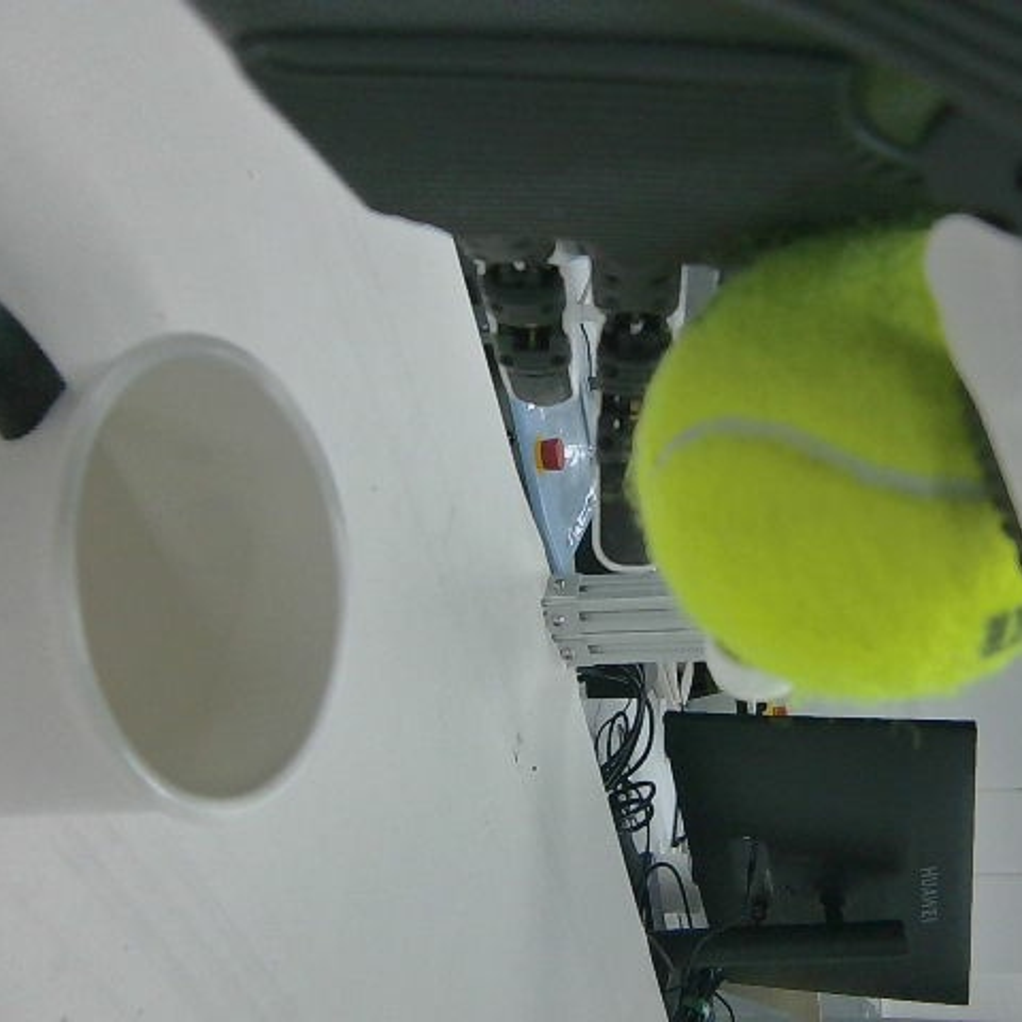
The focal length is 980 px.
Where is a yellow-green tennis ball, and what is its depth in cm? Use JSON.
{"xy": [820, 516], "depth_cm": 10.2}
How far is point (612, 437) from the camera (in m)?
0.197
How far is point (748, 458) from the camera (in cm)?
10.4
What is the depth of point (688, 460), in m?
0.108
